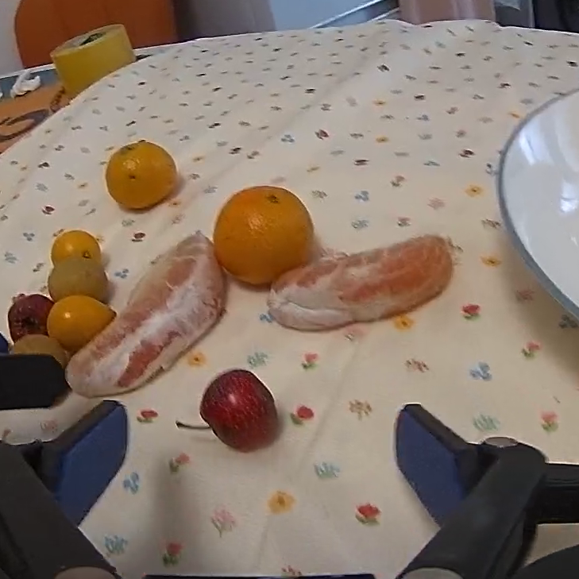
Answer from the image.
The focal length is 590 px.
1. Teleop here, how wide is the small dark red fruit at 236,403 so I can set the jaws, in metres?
about 0.03 m
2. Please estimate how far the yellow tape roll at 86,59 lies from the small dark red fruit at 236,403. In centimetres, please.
about 46 cm
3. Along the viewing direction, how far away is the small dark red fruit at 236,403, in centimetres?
about 18 cm
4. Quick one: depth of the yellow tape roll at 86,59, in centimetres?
about 53 cm
